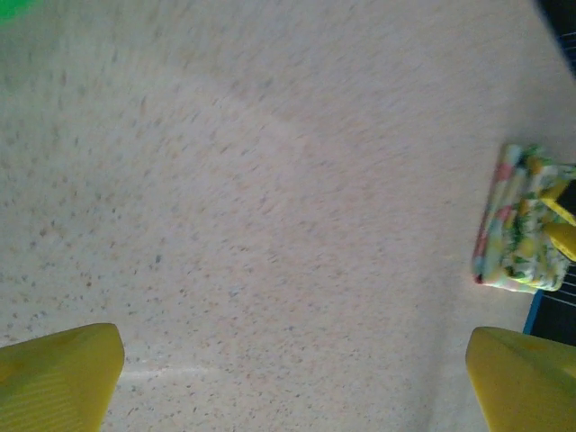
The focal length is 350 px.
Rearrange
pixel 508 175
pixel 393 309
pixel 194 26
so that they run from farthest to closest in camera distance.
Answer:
pixel 508 175, pixel 393 309, pixel 194 26

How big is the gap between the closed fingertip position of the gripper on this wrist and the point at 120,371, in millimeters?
48

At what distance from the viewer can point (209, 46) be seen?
0.717 ft

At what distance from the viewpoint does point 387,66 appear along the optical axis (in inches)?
12.34

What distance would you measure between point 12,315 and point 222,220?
0.129 m

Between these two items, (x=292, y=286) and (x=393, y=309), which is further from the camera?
(x=393, y=309)

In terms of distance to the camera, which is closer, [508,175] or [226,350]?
[226,350]

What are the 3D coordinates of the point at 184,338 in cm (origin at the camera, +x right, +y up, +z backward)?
(-7.3, -8.7, -24.7)

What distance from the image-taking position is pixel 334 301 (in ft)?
1.084

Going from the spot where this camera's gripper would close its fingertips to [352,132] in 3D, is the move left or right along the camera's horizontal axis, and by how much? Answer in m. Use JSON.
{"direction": "right", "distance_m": 0.054}

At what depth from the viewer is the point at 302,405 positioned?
1.091 feet

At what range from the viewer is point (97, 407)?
8.4cm

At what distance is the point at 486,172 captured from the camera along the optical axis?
0.457 metres

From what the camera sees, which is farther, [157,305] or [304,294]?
[304,294]

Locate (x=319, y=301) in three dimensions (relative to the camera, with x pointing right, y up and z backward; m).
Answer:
(0.029, -0.079, -0.319)

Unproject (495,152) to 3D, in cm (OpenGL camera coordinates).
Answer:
(27.5, 8.4, -46.1)

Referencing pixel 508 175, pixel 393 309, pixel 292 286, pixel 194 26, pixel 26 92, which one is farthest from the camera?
pixel 508 175

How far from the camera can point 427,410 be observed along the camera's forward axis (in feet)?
1.590

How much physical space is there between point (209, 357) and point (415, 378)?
30.9cm

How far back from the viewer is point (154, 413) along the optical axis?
0.800 ft

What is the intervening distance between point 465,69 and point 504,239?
0.226 m

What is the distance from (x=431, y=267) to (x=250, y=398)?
25.8 centimetres

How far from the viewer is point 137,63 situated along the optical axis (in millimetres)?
197

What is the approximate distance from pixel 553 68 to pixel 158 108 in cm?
58.7

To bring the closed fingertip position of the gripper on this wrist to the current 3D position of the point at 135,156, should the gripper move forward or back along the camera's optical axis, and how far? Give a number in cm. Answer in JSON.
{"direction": "forward", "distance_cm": 11.3}

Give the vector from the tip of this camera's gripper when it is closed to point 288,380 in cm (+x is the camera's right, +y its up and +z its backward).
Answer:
(-0.1, -11.4, -22.2)

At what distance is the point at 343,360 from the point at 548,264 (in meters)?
0.389
